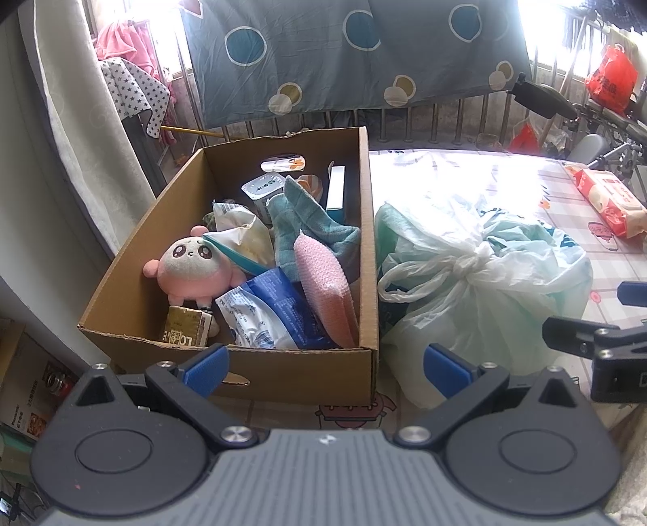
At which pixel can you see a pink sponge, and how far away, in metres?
(324, 279), 0.247 metres

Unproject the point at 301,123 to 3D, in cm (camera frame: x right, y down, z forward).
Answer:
(-13.3, -81.6, 147.9)

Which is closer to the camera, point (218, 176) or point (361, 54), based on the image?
point (218, 176)

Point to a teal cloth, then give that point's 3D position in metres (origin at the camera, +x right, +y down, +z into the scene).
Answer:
[307,219], at (-0.021, -0.061, 0.329)

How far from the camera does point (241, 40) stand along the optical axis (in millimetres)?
1085

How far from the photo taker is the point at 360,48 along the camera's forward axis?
1.119 m

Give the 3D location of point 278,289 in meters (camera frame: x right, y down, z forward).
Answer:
(-0.050, 0.015, 0.309)

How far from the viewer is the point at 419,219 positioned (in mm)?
245

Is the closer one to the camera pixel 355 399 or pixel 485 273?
pixel 485 273

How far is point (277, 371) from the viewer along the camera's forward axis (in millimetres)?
211

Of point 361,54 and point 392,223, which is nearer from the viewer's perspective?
point 392,223

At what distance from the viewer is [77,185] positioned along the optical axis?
0.438 metres

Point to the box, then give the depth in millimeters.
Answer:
(307, 376), 214 millimeters

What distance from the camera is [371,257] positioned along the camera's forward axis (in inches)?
9.23

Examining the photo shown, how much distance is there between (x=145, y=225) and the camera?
32.7 centimetres

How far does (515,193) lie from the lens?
18.01 inches

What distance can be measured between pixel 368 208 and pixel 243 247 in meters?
0.158

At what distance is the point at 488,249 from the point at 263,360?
0.180 m

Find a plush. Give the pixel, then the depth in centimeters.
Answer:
(190, 263), 32.4 centimeters

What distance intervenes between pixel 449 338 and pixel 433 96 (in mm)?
1501

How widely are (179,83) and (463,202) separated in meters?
1.757
